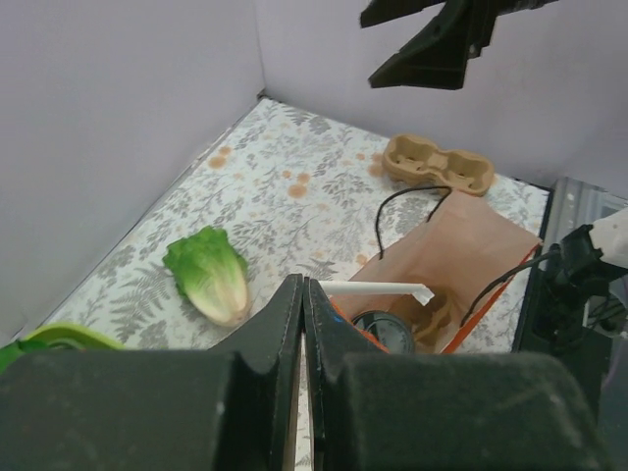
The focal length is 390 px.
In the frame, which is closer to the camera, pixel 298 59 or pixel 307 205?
pixel 307 205

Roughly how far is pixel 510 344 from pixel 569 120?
1.472ft

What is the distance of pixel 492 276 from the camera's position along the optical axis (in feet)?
1.462

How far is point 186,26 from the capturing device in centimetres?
71.9

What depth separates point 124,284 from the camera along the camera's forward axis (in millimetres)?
693

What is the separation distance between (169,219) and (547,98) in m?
0.767

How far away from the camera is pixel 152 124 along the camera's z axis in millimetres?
735

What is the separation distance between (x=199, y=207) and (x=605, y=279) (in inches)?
27.86

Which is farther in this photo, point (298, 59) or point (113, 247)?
point (298, 59)

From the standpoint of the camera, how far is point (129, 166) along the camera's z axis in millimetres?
720

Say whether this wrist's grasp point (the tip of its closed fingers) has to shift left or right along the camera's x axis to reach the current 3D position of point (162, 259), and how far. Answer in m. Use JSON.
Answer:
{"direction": "left", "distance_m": 0.254}

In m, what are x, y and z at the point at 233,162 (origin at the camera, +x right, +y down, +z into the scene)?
(-0.165, -0.172, 0.867)

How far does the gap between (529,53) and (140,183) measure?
765 mm

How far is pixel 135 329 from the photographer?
643 millimetres

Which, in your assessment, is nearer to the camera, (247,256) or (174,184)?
(247,256)

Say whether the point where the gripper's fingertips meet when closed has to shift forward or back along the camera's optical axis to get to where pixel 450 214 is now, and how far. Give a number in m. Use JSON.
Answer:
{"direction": "forward", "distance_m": 0.283}

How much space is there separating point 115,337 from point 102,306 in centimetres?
6.7

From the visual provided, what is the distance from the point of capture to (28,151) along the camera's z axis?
54.6 cm

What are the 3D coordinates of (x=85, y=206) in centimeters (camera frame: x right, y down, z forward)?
(-38.5, -5.7, 66.6)

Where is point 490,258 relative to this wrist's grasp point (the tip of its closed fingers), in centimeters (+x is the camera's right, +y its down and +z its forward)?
(21.0, 0.4, 28.6)

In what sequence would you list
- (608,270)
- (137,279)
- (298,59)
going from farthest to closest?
1. (298,59)
2. (137,279)
3. (608,270)

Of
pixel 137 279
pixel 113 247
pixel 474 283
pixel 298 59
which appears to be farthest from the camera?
pixel 298 59

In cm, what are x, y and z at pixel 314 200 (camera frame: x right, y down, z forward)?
(1.7, -7.9, 79.7)

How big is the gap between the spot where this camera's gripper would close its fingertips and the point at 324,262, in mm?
562

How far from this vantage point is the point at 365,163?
0.859 metres

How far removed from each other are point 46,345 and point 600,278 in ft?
2.671

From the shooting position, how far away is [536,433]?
0.097ft
